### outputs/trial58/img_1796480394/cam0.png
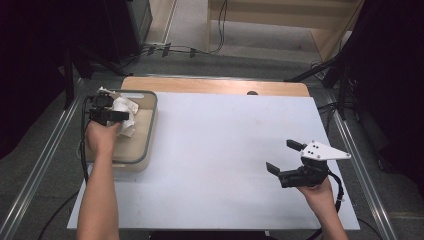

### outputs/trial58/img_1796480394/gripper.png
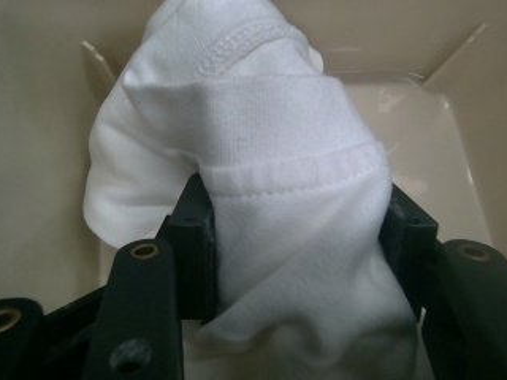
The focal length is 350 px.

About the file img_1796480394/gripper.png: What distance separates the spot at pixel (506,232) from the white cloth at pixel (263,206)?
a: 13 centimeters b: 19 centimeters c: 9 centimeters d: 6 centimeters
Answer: a
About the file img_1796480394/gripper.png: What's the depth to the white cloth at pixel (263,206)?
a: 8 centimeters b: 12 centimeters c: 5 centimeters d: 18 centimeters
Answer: a
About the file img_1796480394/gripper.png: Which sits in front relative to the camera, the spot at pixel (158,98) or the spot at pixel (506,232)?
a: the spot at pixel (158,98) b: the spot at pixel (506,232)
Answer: a
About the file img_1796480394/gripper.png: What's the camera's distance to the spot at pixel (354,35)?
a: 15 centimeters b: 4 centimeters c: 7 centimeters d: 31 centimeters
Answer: a
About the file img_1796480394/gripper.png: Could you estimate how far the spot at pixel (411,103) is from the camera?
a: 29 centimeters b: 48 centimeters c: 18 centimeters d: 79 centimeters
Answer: c
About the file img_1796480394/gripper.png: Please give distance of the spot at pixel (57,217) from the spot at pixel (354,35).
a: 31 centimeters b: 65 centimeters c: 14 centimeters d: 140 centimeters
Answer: c
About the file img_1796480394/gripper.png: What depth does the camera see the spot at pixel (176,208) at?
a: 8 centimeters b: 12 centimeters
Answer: a
